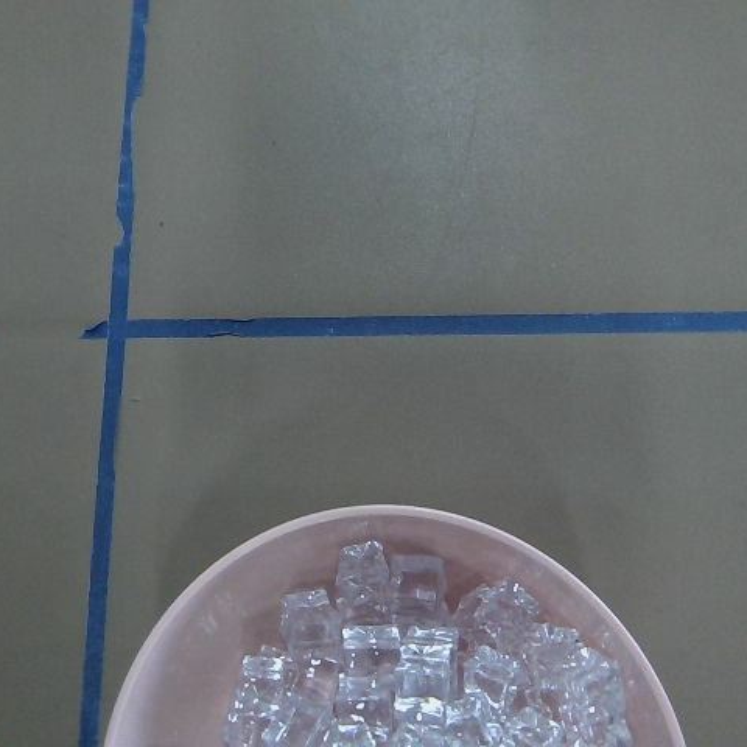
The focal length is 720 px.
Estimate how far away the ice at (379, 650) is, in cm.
30.9
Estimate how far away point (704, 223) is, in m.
0.363
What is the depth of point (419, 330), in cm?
36.8
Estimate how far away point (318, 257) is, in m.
0.379
